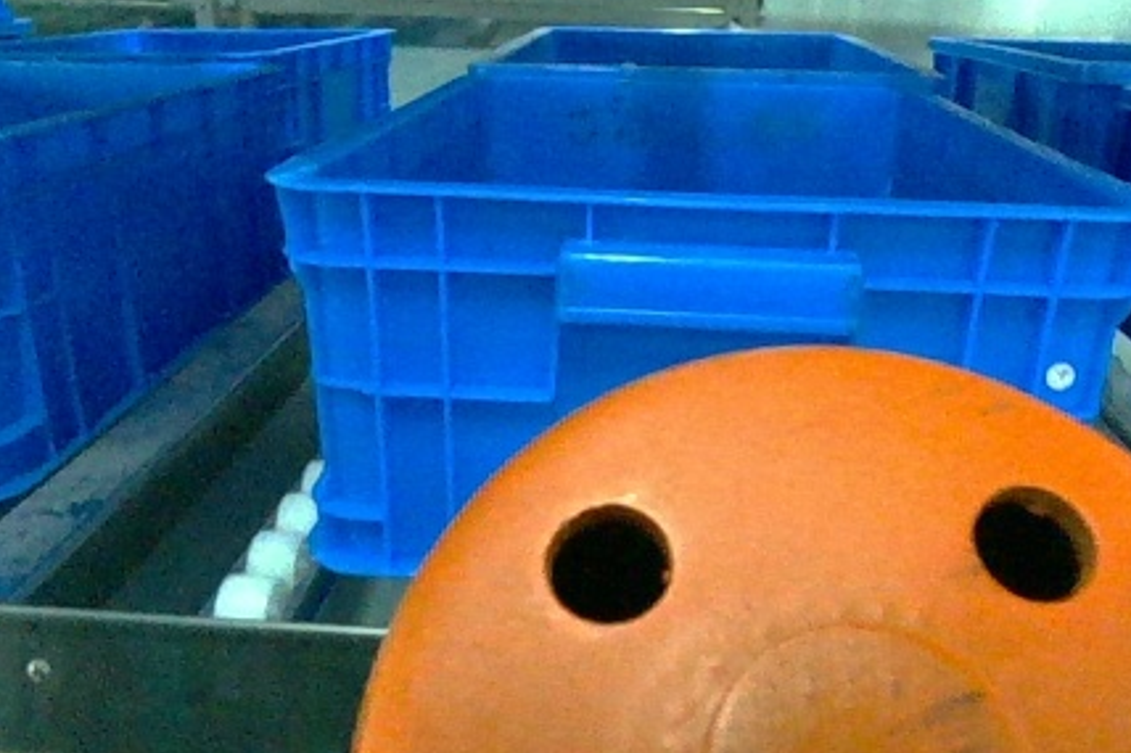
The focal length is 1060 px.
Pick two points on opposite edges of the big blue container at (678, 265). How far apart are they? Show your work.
Physical span ≈ 31.7 cm
Edge pixels: (313, 349), (1088, 171)
Span in pixels = √((1088 − 313)² + (349 − 171)²) = 795 px
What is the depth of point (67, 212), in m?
0.507
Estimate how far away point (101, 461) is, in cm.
47.5
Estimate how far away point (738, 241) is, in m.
0.360
